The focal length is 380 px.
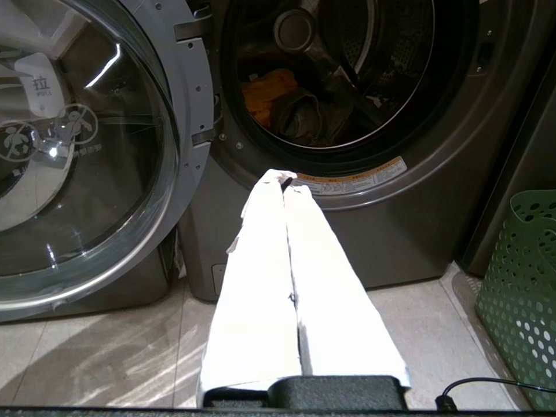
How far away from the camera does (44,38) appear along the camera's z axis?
41.8 cm

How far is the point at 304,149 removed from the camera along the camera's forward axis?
2.696 ft

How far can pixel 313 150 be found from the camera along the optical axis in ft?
2.705

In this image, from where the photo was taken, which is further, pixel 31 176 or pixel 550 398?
pixel 550 398

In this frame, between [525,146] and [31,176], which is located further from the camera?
[525,146]

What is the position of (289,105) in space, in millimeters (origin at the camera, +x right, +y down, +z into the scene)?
(28, -264, 994)

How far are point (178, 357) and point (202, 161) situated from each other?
470 mm

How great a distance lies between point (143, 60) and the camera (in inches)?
18.82

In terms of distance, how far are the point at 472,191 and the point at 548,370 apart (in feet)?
1.171

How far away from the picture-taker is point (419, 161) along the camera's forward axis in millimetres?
786

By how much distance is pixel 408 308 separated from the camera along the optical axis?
3.123ft

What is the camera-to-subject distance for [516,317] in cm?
80.0

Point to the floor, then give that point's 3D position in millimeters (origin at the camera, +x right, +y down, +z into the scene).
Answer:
(50, 359), at (-509, 337, 810)

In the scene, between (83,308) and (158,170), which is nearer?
(158,170)

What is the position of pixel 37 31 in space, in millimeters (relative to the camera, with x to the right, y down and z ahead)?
(-271, -199, 410)

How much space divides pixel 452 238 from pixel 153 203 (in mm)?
691

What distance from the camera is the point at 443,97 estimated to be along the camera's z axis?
0.733 metres

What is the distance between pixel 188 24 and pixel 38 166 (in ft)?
0.890
